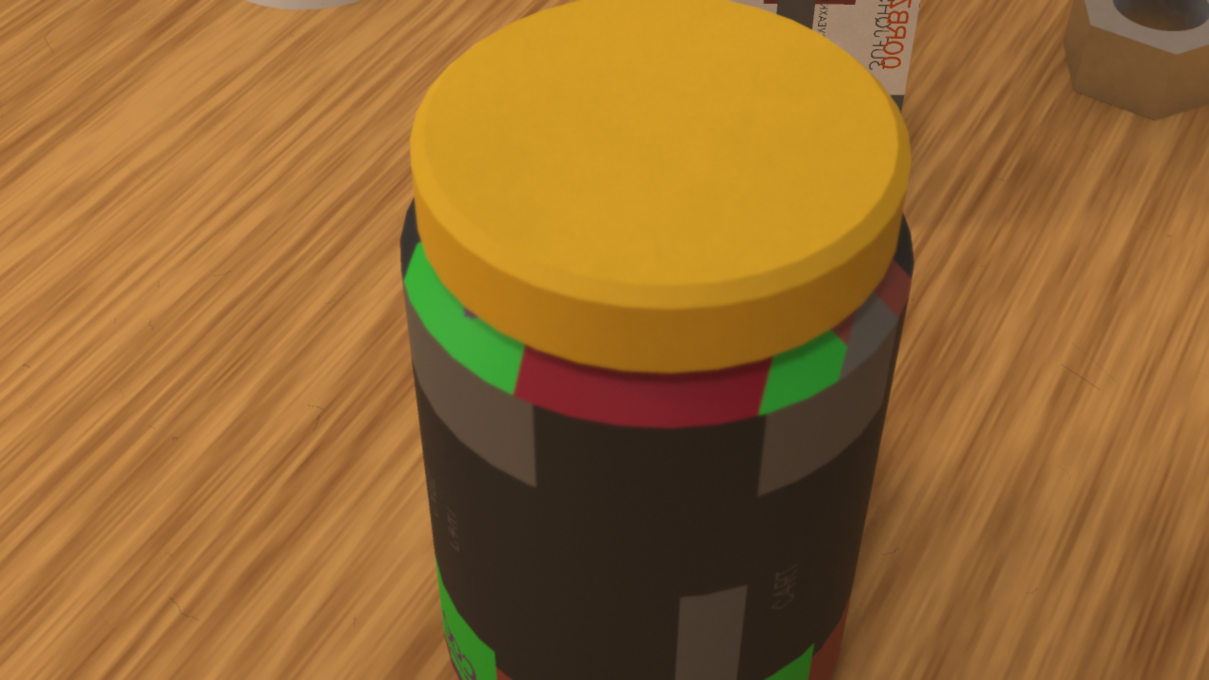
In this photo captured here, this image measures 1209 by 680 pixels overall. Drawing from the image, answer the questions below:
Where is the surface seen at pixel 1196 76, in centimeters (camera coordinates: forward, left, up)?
(39.4, -14.8, 6.6)

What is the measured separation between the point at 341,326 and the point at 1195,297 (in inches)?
7.52

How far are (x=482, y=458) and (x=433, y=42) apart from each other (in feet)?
0.752

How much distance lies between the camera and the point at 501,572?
0.764 ft

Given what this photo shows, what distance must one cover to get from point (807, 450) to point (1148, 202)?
20.2cm

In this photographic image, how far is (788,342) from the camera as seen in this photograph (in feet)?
0.647

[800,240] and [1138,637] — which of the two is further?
[1138,637]

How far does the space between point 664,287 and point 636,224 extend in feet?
0.038

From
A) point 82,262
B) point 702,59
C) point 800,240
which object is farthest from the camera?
point 82,262

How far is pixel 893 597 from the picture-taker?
0.296m

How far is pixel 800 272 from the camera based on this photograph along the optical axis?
0.191 metres

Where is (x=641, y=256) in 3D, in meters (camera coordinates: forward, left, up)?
(0.191, -0.005, 0.010)

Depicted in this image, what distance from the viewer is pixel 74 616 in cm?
29.2

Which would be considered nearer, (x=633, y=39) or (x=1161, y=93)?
(x=633, y=39)

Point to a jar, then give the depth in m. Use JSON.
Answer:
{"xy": [653, 339], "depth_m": 0.191}

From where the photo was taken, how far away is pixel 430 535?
1.002 ft

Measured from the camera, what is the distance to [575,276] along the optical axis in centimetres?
18.9

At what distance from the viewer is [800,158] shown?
205 mm
